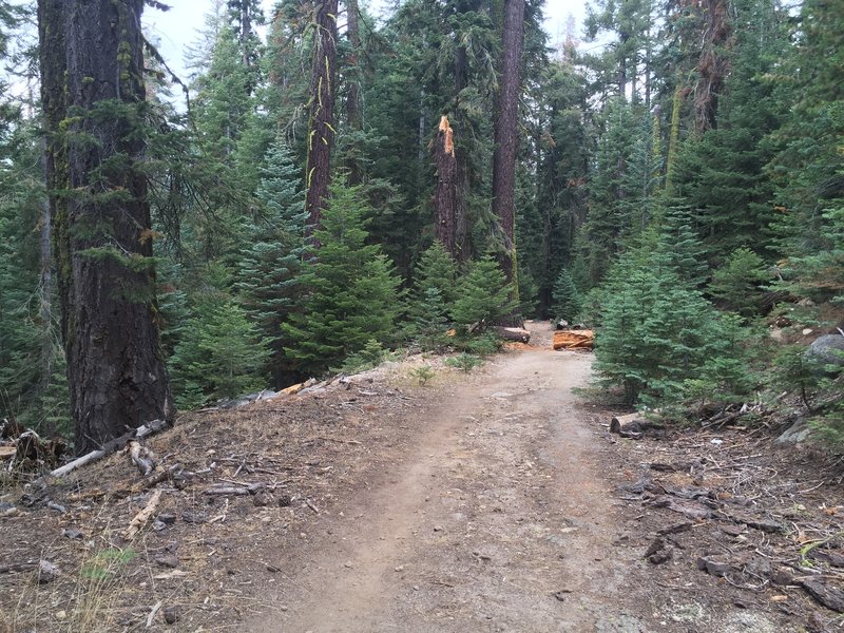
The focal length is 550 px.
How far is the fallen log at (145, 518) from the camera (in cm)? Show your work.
Endpoints: (162, 493), (125, 539)
True size ≈ 41.8 cm
Apparent size = √((162 − 125)² + (539 − 493)²) = 59 px
Depth = focal length × true size ÷ apparent size = 550 × 41.8 ÷ 59 = 389.7 cm
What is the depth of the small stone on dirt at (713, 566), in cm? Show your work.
Endpoints: (696, 561), (730, 569)
True size ≈ 20.4 cm
Apparent size = √((730 − 696)² + (569 − 561)²) = 35 px
Depth = focal length × true size ÷ apparent size = 550 × 20.4 ÷ 35 = 320.6 cm
